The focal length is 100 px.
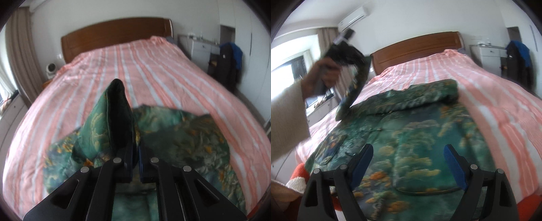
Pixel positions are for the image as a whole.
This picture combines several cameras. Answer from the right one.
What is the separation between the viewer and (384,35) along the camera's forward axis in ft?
5.515

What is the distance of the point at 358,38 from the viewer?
1.768 metres

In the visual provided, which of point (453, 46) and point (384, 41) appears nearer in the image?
point (453, 46)

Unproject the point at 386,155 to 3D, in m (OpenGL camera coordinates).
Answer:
(-0.040, -0.080, -0.202)

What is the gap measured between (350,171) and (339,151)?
266mm

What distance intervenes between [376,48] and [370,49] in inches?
6.30

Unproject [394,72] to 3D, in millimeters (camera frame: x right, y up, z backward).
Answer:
(-194, 682, -1558)

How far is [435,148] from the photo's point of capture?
18.1cm

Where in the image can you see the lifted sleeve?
[356,85]

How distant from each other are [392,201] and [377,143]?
0.497 ft

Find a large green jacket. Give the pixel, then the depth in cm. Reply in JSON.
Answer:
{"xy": [415, 136], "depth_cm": 22.4}

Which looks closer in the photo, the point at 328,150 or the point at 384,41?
the point at 328,150

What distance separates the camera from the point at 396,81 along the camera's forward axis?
1.102m

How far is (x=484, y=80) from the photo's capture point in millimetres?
441

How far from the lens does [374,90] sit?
98.8cm

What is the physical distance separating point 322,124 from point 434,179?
2.742 ft

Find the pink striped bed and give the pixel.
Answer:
[500,105]

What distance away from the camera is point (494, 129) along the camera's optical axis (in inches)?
7.50

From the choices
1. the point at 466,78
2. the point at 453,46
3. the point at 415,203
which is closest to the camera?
the point at 415,203

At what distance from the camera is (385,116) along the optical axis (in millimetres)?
372
